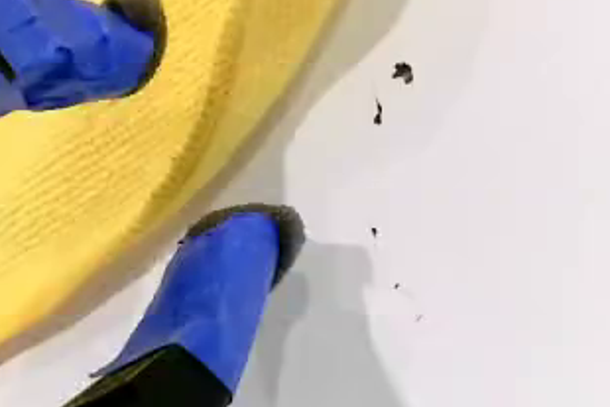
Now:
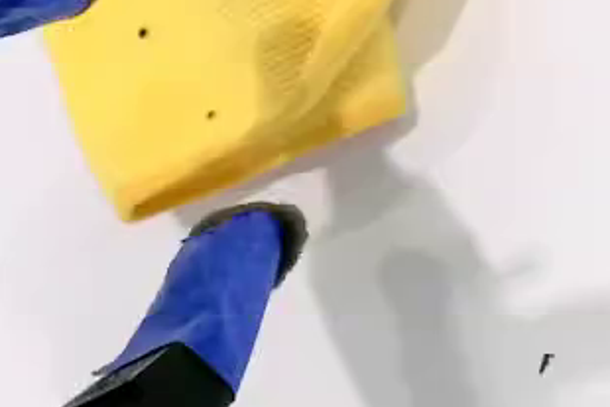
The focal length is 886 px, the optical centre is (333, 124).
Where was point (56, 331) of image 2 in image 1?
out of view
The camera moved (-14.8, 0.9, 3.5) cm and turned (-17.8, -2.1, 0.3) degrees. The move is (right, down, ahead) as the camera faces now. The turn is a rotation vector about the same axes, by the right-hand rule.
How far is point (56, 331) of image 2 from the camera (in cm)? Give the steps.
Same point in image 1: out of view, so can't triangulate
Depth by eye: about 27.8 cm
